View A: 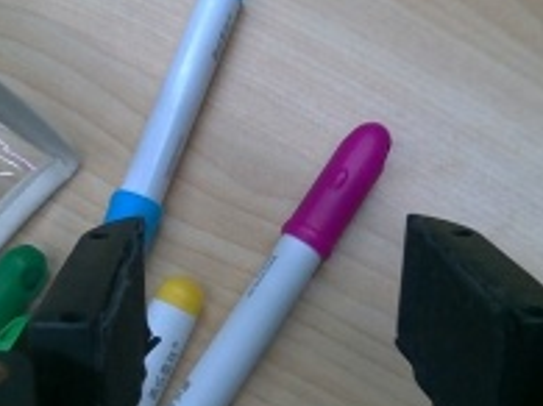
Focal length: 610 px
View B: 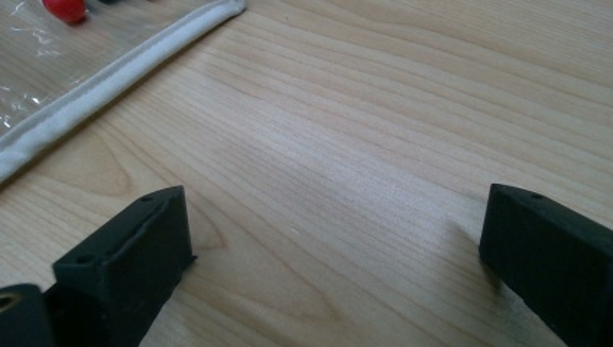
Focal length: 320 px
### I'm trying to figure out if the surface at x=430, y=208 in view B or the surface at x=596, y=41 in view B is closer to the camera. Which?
the surface at x=430, y=208 in view B

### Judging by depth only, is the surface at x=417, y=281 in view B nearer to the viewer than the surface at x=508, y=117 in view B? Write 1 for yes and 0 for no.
1

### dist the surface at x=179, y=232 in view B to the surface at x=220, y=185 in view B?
30 mm

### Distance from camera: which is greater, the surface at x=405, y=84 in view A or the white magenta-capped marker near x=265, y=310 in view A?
the surface at x=405, y=84 in view A

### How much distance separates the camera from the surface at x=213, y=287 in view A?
196 mm

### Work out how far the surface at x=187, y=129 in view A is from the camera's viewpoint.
204 mm

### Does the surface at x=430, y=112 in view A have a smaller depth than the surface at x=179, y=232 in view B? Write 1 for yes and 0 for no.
0

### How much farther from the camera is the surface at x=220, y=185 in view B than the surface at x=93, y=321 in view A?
37 mm

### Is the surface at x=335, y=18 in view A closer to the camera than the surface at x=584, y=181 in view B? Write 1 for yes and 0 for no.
0

